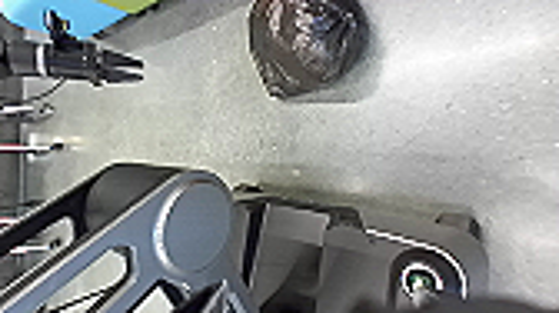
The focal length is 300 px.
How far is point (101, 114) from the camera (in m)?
1.715
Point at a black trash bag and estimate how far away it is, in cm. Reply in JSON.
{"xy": [311, 31], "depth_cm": 69.0}
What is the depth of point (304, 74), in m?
0.758
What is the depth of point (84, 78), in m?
0.573
